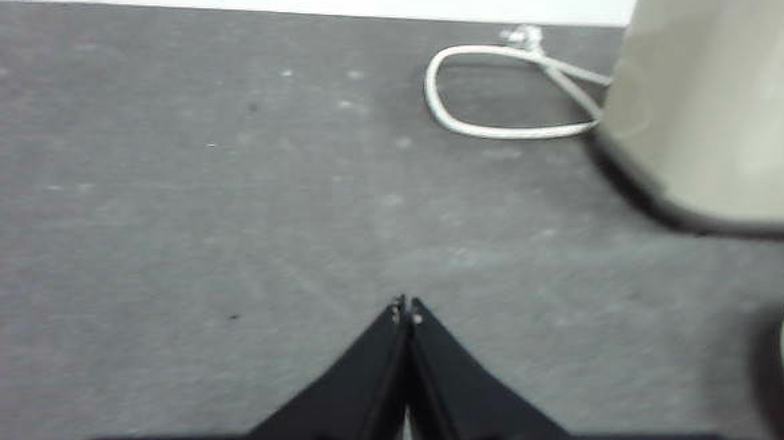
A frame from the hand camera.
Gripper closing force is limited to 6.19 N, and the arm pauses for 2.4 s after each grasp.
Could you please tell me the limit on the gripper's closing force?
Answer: The gripper's closing force is limited to 6.19 N.
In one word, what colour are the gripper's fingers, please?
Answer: Black
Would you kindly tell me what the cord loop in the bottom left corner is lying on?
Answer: A grey surface, but it's towards the top right
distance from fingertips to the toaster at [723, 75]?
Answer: 298 millimeters
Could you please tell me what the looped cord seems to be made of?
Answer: Woven fibre, like string
